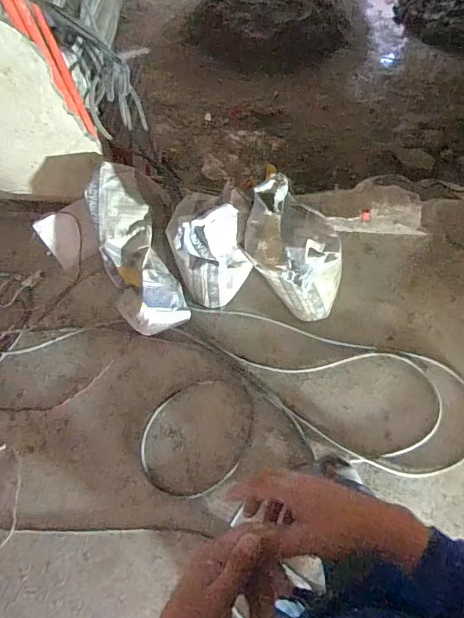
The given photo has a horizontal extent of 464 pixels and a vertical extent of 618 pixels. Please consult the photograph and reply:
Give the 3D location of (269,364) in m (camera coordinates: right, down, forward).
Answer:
(0.133, 0.189, 1.514)

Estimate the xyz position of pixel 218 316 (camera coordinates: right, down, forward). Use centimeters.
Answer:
(-4.8, 2.1, 153.3)

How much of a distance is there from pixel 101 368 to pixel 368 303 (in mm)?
982

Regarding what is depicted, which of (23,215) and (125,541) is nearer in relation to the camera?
(125,541)

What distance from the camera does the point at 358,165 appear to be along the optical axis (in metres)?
2.362

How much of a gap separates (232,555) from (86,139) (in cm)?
124.8

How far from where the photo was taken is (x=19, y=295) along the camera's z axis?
156.6 cm

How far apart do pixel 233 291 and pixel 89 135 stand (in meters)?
0.697

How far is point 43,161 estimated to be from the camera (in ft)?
4.562

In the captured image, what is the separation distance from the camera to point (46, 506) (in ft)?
4.406

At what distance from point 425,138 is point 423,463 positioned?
6.170 feet

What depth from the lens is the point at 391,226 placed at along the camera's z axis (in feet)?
5.115

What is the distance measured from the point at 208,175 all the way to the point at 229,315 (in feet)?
3.590

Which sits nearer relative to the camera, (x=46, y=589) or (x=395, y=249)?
(x=46, y=589)

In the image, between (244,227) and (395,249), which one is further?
(395,249)

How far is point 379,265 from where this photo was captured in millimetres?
1548

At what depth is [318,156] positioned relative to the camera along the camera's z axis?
2436mm

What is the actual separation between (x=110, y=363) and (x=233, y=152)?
1.424 meters

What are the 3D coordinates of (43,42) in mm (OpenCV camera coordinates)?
(-487, -688, 1008)

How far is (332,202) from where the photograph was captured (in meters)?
1.603

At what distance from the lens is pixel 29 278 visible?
1598 millimetres
